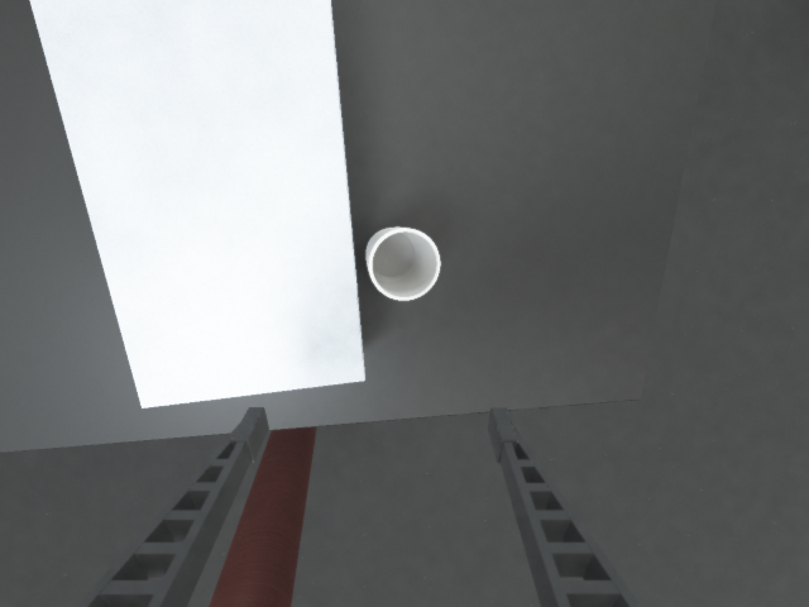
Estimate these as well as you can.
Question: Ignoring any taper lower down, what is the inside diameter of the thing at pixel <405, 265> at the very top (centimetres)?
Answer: 3.4

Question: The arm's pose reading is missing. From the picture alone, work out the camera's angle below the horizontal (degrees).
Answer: 73

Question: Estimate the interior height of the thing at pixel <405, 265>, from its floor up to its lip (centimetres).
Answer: 5.6

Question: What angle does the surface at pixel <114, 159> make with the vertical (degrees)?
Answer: 90

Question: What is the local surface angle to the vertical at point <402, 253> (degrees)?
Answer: 90

